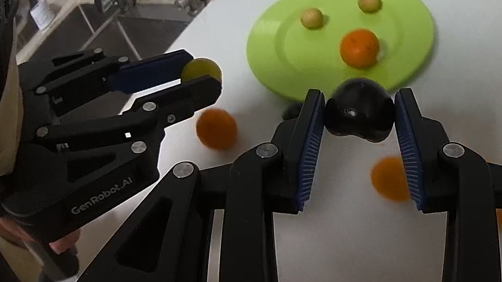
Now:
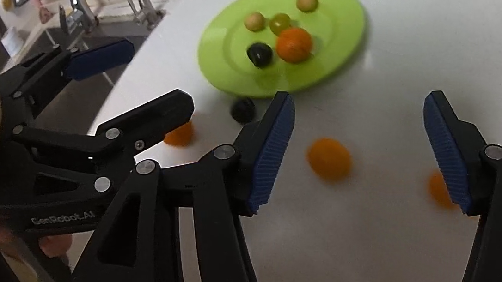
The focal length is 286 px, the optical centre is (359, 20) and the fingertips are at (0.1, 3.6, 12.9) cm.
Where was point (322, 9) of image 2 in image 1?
[387, 11]
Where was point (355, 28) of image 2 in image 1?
[423, 35]
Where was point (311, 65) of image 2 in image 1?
[375, 71]
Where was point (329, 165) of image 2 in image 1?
[395, 185]
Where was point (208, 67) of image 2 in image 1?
[258, 63]
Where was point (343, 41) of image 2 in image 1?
[411, 49]
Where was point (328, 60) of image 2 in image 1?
[394, 67]
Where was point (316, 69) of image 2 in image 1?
[381, 76]
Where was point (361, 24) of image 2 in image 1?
[430, 32]
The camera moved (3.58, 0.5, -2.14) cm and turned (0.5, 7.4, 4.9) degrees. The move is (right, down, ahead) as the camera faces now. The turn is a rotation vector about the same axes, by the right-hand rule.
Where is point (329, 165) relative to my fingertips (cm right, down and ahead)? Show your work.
Same point in image 1: (395, 185)
Lens distortion: too large to triangulate
Depth by eye ≈ 19.8 cm
Right of the camera ≈ -2.2 cm
Down from the camera ≈ 11.1 cm
From the fingertips = (right, down, depth) - fingertips = (-2.2, 11.1, 19.8) - (0.1, 3.6, 12.9) = (-2.3, 7.5, 6.9) cm
Would the fingertips close on that exact spot? no
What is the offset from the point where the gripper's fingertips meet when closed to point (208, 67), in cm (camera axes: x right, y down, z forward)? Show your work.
Same point in image 1: (258, 63)
Lens distortion: too large to triangulate
Depth by eye ≈ 30.0 cm
Right of the camera ≈ -17.7 cm
Down from the camera ≈ 5.5 cm
From the fingertips = (right, down, depth) - fingertips = (-17.7, 5.5, 30.0) - (0.1, 3.6, 12.9) = (-17.8, 1.9, 17.1) cm
Would the fingertips close on that exact spot? no
